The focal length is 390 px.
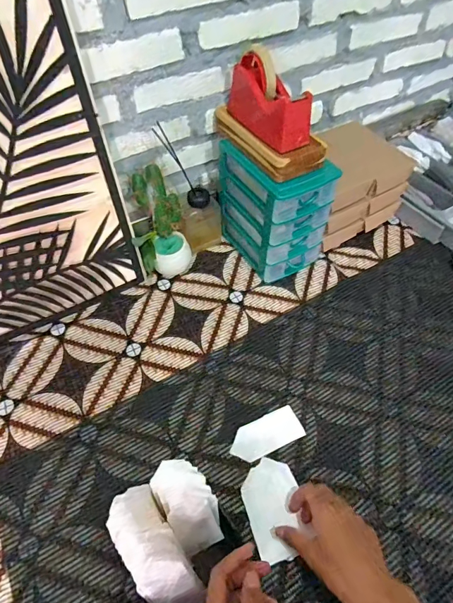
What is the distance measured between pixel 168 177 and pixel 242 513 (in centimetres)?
58.7

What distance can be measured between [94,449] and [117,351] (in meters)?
0.166

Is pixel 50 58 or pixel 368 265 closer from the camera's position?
pixel 50 58

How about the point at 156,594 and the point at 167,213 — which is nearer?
the point at 156,594

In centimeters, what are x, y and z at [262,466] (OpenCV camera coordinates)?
(5.1, 23.2, 54.9)

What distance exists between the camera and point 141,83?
1.976 ft

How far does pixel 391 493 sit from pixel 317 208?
452 millimetres

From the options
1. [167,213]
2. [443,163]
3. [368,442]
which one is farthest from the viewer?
[443,163]

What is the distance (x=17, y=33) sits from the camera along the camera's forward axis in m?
0.456

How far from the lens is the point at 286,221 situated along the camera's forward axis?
0.658 metres

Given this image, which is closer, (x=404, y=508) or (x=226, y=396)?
(x=404, y=508)

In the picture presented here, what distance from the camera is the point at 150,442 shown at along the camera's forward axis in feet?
1.906

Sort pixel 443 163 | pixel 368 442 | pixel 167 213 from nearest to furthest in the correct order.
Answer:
pixel 368 442 → pixel 167 213 → pixel 443 163

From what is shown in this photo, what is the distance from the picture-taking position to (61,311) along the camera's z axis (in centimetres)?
71.5

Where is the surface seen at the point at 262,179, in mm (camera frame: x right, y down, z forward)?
(59, -198, 632)

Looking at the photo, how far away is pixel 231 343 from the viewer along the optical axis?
681 mm

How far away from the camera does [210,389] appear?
2.066ft

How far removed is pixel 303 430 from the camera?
58.6 centimetres

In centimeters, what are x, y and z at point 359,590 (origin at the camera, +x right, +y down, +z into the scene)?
(12.9, 28.1, 38.0)

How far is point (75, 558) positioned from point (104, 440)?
0.148 meters

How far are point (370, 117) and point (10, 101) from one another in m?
0.785

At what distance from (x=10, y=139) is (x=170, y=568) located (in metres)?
0.554

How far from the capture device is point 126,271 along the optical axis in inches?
29.29
